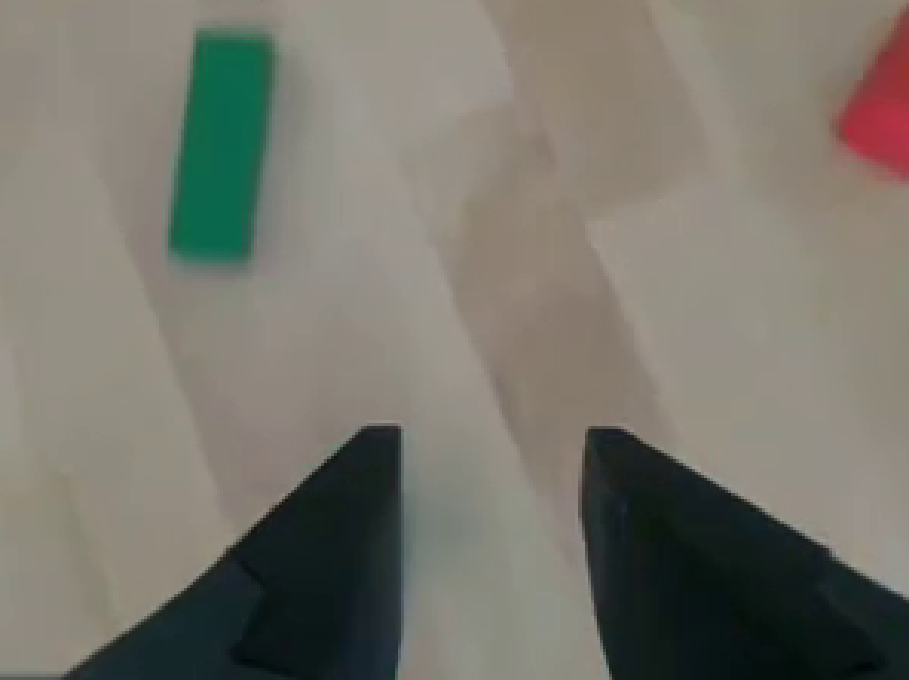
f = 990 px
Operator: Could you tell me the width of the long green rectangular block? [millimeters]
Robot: 28mm
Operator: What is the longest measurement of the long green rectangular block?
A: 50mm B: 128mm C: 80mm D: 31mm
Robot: C
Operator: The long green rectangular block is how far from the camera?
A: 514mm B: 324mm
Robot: B
